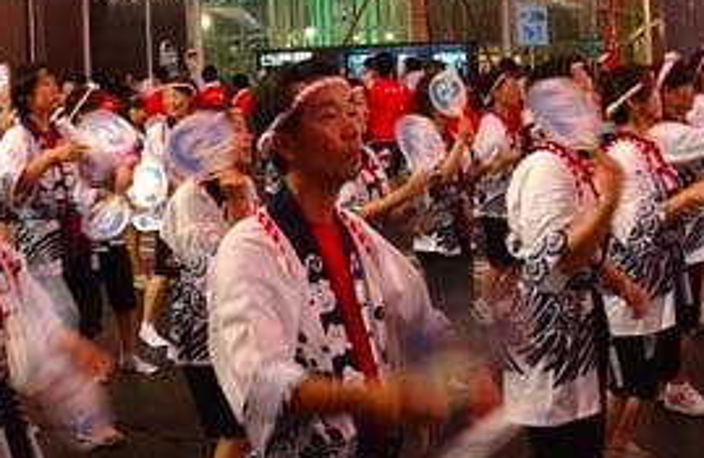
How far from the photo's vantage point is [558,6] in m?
52.4

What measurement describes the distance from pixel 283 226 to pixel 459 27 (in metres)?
45.9

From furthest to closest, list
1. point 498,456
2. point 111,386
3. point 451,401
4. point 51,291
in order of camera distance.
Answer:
point 111,386 > point 498,456 > point 51,291 > point 451,401

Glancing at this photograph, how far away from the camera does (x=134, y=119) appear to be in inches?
510

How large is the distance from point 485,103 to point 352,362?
6.62 meters

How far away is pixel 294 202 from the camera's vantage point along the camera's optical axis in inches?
117

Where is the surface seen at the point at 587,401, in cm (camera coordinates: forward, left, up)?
(462, -80, -59)

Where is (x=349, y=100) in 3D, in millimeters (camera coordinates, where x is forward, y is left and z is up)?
(3063, 6, 305)

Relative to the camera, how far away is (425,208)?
6.93 m

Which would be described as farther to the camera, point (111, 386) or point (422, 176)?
point (111, 386)

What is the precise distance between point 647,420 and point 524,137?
2.40m

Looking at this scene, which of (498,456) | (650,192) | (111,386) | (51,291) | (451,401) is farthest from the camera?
(111,386)

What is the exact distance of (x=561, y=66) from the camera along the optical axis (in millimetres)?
5505

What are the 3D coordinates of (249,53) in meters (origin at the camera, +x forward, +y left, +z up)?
(47.90, 3.81, 6.58)

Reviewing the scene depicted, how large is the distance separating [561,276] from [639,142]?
123 cm

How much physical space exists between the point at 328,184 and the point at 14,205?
180 inches

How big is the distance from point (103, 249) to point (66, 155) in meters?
2.13

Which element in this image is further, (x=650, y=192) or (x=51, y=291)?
(x=650, y=192)

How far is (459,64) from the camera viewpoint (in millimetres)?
21793

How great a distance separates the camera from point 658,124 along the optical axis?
6.02m

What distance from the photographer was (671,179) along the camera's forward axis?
573 centimetres

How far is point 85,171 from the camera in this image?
6.61 metres

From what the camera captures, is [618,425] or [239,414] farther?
[618,425]
